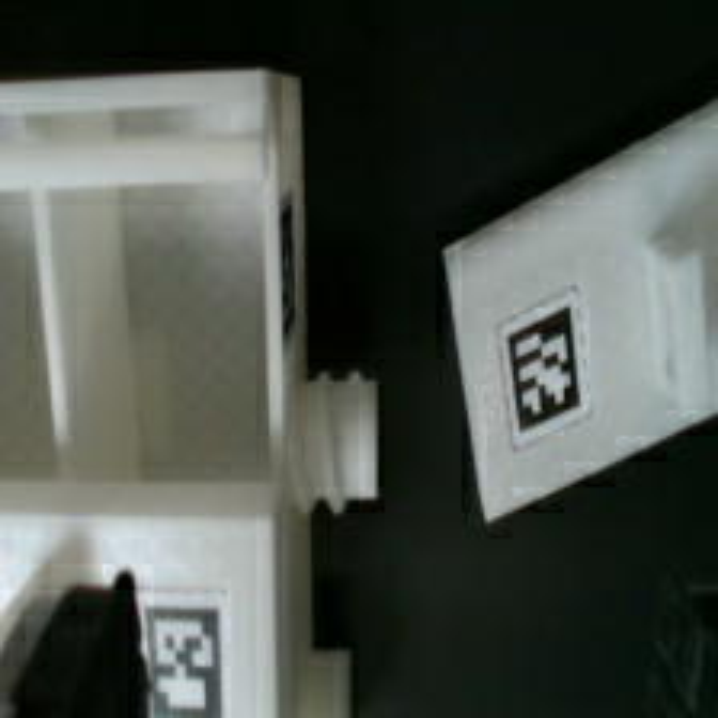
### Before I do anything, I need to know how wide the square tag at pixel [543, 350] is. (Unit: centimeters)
Approximately 2.6 cm.

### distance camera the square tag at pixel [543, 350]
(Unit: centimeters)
The square tag at pixel [543, 350] sits about 16.7 cm away.

